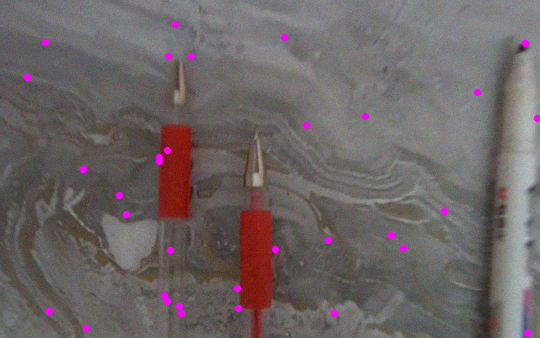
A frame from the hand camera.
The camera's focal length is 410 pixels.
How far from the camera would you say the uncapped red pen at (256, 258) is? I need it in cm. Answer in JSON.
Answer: {"estimate_cm": 13.3}
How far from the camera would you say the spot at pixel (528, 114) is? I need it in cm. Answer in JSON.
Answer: {"estimate_cm": 12.3}
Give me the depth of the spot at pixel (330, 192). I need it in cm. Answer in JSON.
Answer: {"estimate_cm": 13.8}
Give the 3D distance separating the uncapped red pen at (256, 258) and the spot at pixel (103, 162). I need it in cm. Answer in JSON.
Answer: {"estimate_cm": 6.7}
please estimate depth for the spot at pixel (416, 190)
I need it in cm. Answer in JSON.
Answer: {"estimate_cm": 13.3}
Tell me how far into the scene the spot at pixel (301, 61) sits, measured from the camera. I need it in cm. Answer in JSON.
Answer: {"estimate_cm": 14.4}
